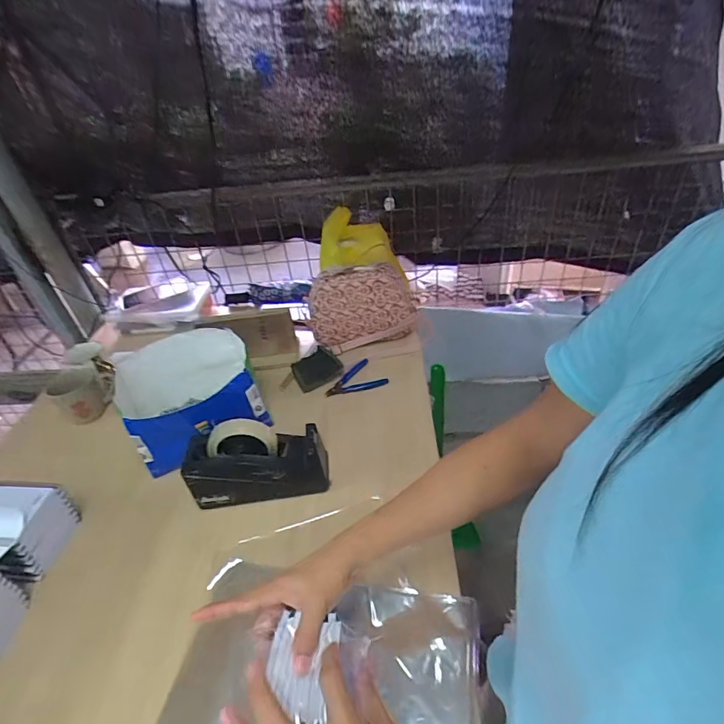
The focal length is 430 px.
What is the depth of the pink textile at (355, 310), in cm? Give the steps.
Opposite edges: (308, 308), (416, 308)
Physical size parallel to the image plane ≈ 23.2 cm
Size in pixels = 416 - 308 = 108 px
Depth = focal length * physical size / size in pixels = 430 * 23.2 / 108 = 92.4 cm
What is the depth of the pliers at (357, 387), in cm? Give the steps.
Opposite edges: (326, 395), (388, 379)
Physical size parallel to the image plane ≈ 12.8 cm
Size in pixels = sqrt((388 - 326)^2 + (395 - 379)^2) = 64 px
Depth = focal length * physical size / size in pixels = 430 * 12.8 / 64 = 86.0 cm
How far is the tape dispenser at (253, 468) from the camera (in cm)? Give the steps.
Opposite edges: (181, 475), (328, 456)
Physical size parallel to the image plane ≈ 22.2 cm
Size in pixels = sqrt((328 - 181)^2 + (475 - 456)^2) = 148 px
Depth = focal length * physical size / size in pixels = 430 * 22.2 / 148 = 64.5 cm
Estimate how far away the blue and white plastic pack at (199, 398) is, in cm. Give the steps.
Opposite edges: (123, 424), (249, 369)
Physical size parallel to the image plane ≈ 24.5 cm
Size in pixels = sqrt((249 - 123)^2 + (424 - 369)^2) = 137 px
Depth = focal length * physical size / size in pixels = 430 * 24.5 / 137 = 76.9 cm
